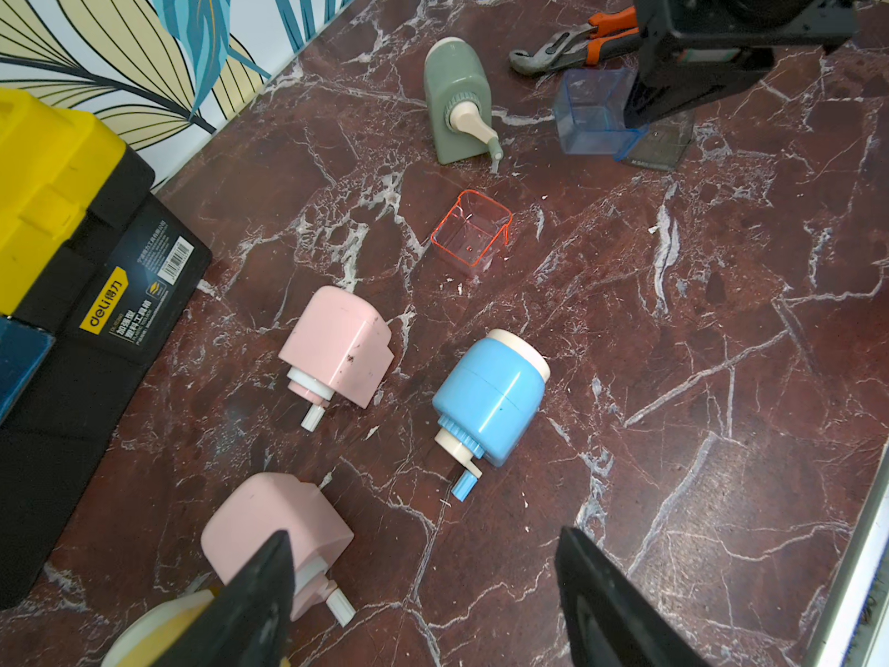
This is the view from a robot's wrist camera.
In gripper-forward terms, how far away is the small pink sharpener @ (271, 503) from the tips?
Around 0.098 meters forward.

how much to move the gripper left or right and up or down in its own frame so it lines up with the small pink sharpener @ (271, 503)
It's 0.094 meters to the left and 0.105 meters down.

